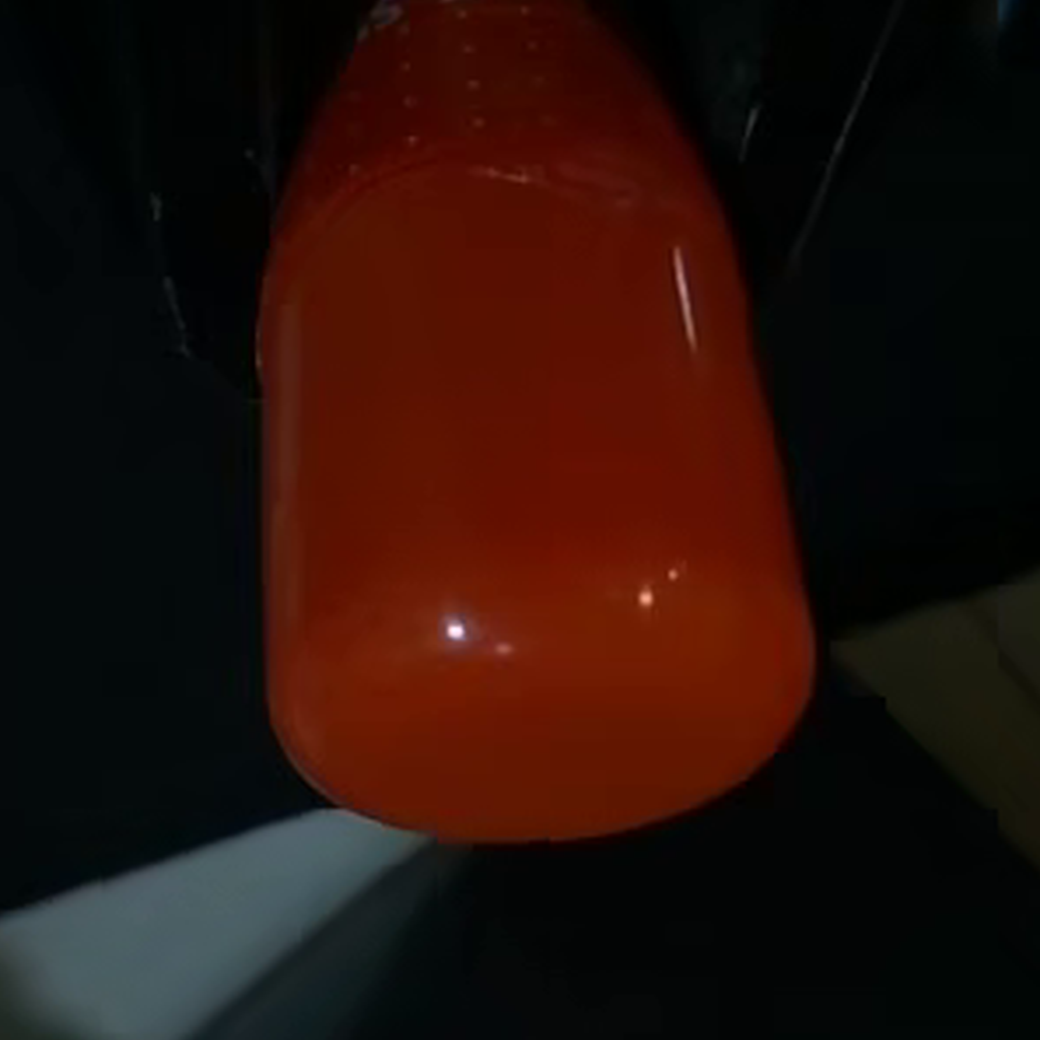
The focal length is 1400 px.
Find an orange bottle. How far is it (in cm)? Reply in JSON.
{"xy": [541, 614], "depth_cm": 6.1}
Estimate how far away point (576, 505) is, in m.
0.062
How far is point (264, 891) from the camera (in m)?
0.784
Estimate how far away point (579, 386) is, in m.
0.063
